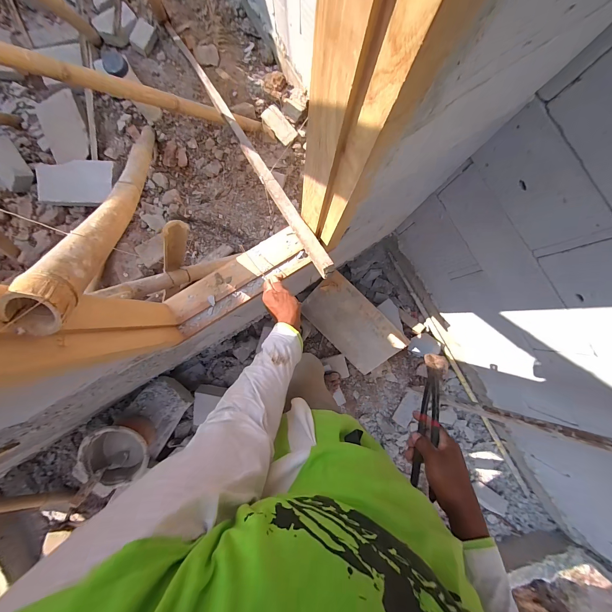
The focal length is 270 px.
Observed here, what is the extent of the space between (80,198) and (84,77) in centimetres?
82.8

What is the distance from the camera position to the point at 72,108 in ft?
4.82

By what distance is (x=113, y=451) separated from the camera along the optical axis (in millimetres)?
1199

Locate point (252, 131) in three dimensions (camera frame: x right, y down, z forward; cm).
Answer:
(-28.8, -93.7, 144.7)

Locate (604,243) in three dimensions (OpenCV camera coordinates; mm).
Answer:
(621, -130, 561)

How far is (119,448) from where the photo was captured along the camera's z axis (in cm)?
121.3

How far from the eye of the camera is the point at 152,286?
816 millimetres

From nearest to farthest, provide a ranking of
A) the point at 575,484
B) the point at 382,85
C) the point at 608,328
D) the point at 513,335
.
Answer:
1. the point at 382,85
2. the point at 608,328
3. the point at 513,335
4. the point at 575,484

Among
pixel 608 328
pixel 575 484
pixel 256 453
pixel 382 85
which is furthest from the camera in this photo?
pixel 575 484

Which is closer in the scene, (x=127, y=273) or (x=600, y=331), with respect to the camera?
(x=600, y=331)

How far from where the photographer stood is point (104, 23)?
5.131 feet

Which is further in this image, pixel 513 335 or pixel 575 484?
pixel 575 484

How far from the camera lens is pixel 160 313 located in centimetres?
61.1

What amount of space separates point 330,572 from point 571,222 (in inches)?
31.54

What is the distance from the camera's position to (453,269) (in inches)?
42.87

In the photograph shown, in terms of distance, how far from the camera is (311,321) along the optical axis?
146.1 cm

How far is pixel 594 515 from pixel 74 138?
307.2 centimetres

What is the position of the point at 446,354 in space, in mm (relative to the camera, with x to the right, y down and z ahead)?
(765, 263, 1467)

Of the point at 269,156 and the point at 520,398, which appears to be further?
the point at 269,156

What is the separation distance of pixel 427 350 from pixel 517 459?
751 millimetres

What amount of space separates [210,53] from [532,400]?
2377 mm

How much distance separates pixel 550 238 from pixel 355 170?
0.65 metres

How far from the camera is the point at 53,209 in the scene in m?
1.46
